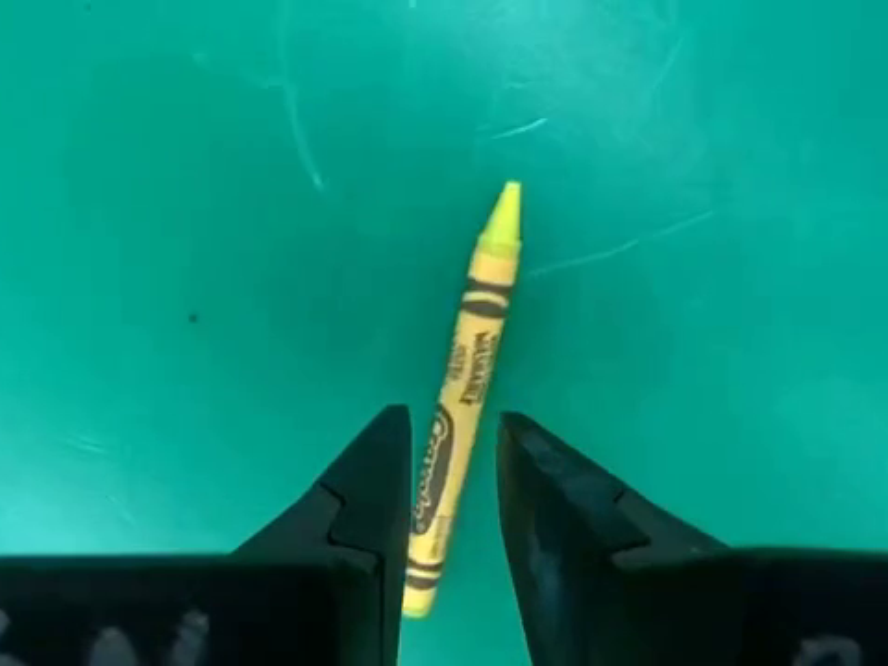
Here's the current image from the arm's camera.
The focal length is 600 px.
The span of the lone yellow crayon near (x=465, y=372) along its longest direction is 91mm.
The z-distance from the camera to the lone yellow crayon near (x=465, y=372) is 113mm.
